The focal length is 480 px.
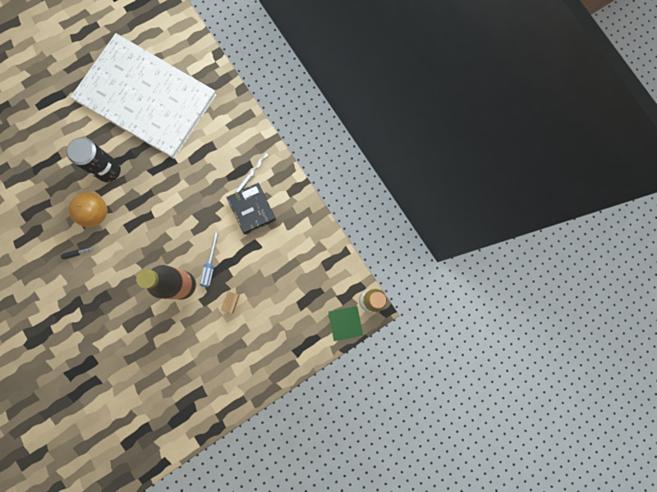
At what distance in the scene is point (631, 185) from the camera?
0.708 m

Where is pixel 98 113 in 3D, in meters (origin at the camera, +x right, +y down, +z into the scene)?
(-0.486, -0.280, 1.017)

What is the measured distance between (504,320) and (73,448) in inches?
54.97

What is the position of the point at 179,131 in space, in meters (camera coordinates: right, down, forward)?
(-0.314, -0.241, 1.015)

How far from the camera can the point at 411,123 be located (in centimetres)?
125.9

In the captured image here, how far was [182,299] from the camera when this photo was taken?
993mm

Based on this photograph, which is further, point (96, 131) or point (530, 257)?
point (530, 257)

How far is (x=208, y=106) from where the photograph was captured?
1046 mm

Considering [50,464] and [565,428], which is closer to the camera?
[50,464]

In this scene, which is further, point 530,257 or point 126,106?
point 530,257

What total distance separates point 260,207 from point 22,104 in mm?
556

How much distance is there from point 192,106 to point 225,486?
4.131 feet

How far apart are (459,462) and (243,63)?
164.0cm

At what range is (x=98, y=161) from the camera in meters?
0.910

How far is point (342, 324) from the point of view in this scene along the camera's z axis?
3.292 ft

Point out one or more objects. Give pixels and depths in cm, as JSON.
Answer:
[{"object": "bottle", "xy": [373, 300], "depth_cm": 90.2}, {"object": "tile", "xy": [345, 323], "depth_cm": 100.4}, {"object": "box", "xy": [250, 208], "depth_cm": 99.7}, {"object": "book", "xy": [144, 95], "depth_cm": 102.0}]

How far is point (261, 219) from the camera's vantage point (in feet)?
3.265

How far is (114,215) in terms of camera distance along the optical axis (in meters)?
1.007
